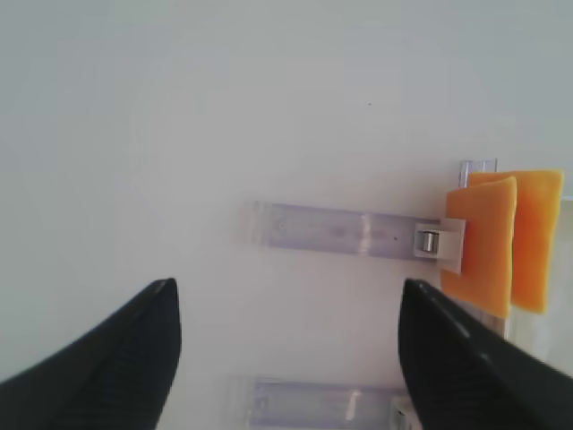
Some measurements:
What's the depth to pixel (440, 197)?
(A) 14.2 centimeters
(B) 35.7 centimeters
(C) 22.5 centimeters
=> (B)
I'd like the distance from the camera to pixel (111, 93).
(A) 70.9 centimeters
(B) 33.8 centimeters
(C) 148.8 centimeters
(D) 312.2 centimeters
=> (B)
Depth reading at pixel (421, 151)?
(A) 152.5 centimeters
(B) 73.7 centimeters
(C) 35.7 centimeters
=> (C)
In terms of distance to the camera, which is greater: pixel (411, 298) or pixel (47, 133)?
(A) pixel (411, 298)
(B) pixel (47, 133)
=> (B)
Please tell me the depth of pixel (177, 204) as seen from the camera.
(A) 13.9 centimeters
(B) 21.7 centimeters
(C) 34.1 centimeters
=> (C)
